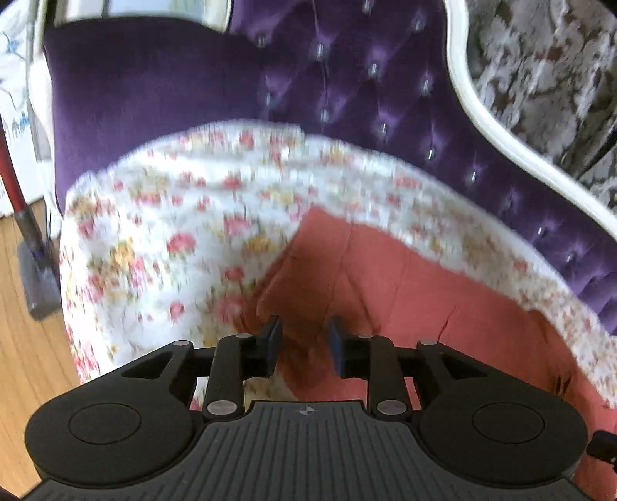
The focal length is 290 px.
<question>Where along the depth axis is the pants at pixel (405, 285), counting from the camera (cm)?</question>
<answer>22.6 centimeters</answer>
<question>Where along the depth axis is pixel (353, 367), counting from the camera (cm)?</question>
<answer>9.8 centimeters</answer>
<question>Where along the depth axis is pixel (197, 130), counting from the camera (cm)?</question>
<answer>33.3 centimeters</answer>
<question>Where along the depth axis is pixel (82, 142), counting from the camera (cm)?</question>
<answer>22.6 centimeters</answer>
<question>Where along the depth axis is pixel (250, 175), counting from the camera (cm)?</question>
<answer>30.8 centimeters</answer>
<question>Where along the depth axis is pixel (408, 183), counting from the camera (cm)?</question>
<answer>43.5 centimeters</answer>
